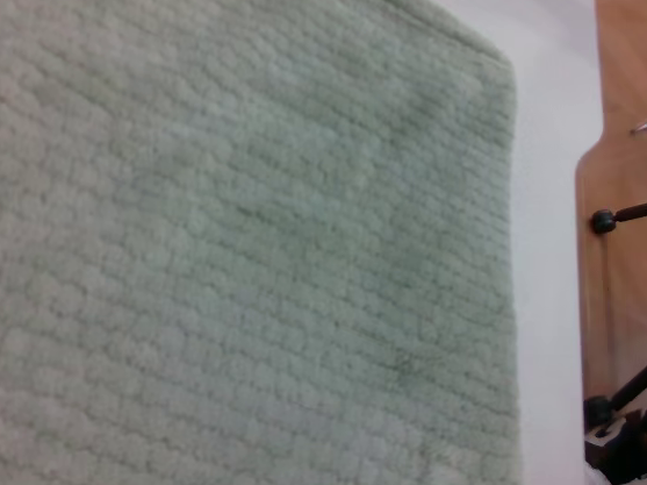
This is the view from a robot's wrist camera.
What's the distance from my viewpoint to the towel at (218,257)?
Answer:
9.9 inches
